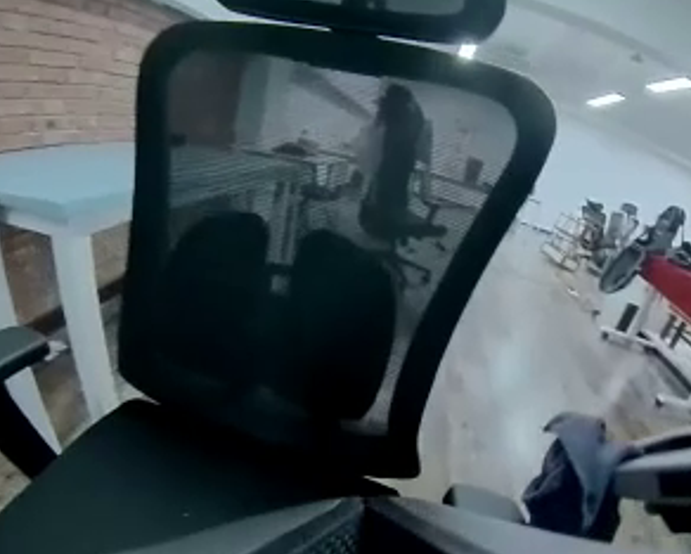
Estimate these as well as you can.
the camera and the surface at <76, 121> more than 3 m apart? No
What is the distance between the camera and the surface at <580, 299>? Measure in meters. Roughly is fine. About 3.09 m
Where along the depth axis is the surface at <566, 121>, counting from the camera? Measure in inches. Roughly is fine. About 158 in
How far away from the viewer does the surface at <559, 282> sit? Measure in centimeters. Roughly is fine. About 347 cm
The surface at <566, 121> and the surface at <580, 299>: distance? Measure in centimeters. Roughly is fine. About 247 cm
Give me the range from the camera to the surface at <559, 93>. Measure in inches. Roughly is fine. About 155 in
